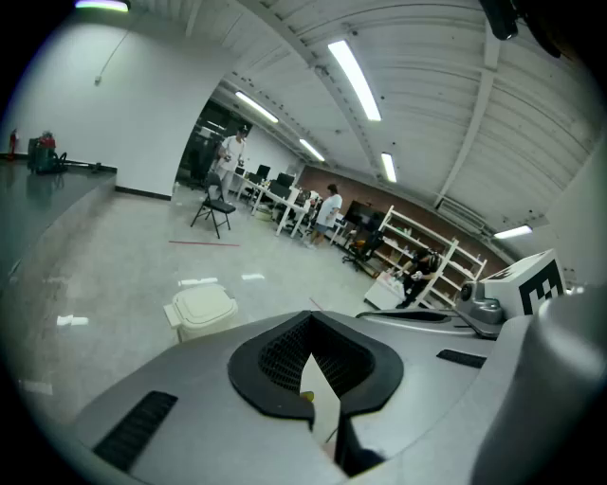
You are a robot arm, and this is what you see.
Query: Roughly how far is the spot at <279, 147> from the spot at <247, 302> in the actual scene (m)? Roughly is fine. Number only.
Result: 6.0
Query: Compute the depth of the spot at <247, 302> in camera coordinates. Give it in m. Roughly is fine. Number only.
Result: 1.1
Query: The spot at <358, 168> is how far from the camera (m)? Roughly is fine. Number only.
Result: 4.5
